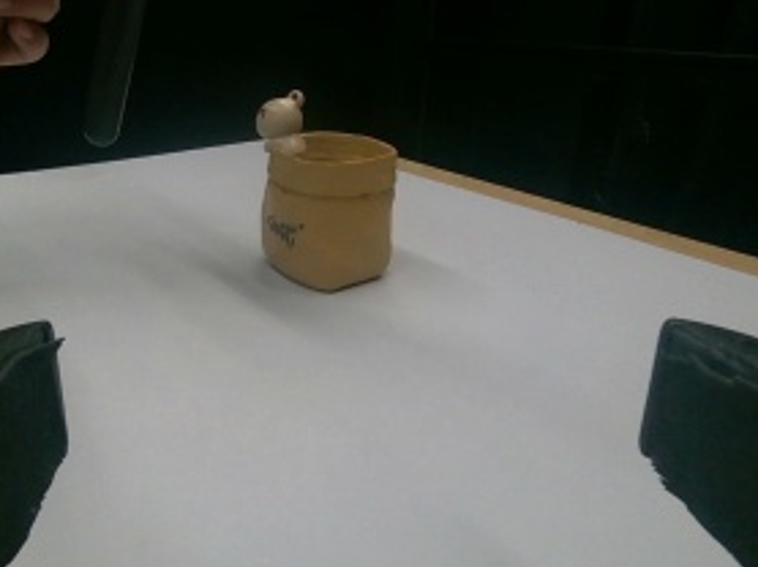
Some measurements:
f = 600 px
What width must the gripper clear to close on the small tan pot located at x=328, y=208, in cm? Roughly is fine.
about 7cm
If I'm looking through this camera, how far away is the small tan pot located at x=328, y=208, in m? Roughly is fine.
about 0.32m
